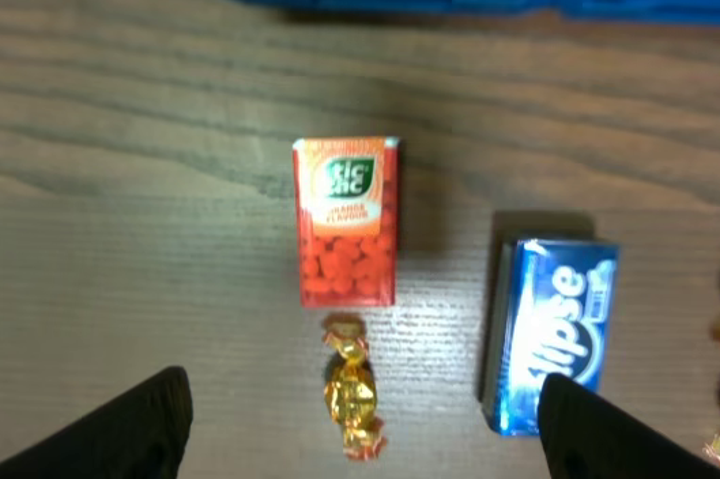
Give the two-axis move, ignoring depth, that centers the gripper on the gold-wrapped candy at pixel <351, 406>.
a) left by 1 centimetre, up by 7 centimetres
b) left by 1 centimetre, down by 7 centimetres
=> b
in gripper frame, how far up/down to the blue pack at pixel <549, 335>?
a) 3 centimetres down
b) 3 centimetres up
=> a
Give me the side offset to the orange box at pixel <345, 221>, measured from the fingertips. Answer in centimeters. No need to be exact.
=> Left by 1 centimetre.
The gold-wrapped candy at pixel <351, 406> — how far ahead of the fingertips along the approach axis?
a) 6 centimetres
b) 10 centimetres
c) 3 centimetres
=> a
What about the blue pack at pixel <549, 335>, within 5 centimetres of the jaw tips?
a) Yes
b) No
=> b
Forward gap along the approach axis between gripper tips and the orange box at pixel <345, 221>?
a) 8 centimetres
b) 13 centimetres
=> a
